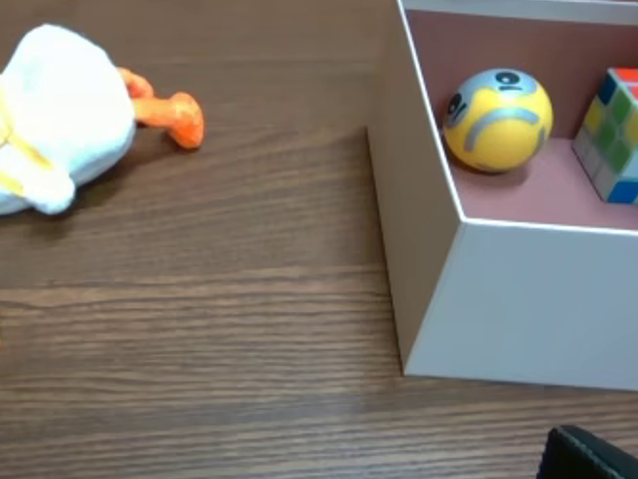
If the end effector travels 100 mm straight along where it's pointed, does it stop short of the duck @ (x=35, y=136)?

Yes

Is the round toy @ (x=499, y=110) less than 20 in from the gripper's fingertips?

Yes

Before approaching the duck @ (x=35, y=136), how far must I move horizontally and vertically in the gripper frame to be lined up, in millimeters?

Left by 99 mm; down by 22 mm

